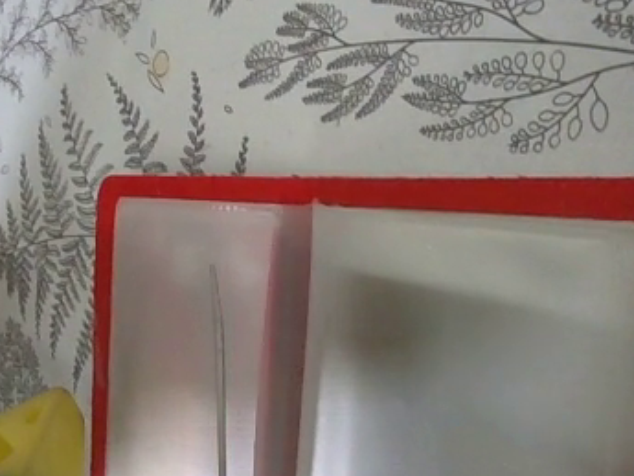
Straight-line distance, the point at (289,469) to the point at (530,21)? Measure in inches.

3.9 inches.

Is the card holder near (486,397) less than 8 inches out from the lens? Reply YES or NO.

YES.

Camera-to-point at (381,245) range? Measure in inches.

5.3 inches.

